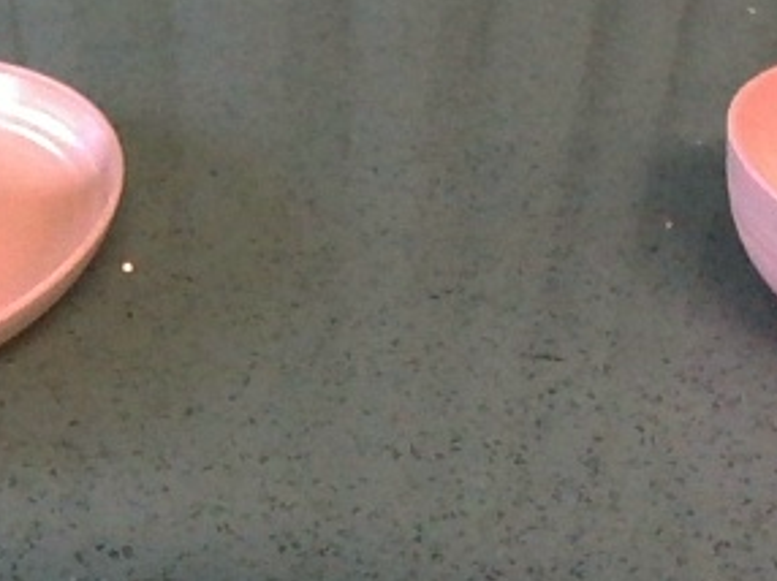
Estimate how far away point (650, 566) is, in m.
0.27
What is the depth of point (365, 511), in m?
0.28
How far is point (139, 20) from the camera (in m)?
0.52
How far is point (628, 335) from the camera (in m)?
0.33
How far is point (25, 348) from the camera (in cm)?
32.4
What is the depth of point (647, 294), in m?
0.35
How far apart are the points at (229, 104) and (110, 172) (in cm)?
9.8
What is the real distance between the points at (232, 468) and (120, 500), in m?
0.03
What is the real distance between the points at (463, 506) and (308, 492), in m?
0.04
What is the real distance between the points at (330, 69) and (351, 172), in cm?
8.1
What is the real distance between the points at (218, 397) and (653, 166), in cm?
20.9
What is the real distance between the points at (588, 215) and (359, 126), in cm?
10.2
